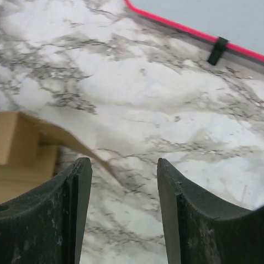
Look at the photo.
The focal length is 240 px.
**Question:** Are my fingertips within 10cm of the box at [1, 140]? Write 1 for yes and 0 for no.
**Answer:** 0

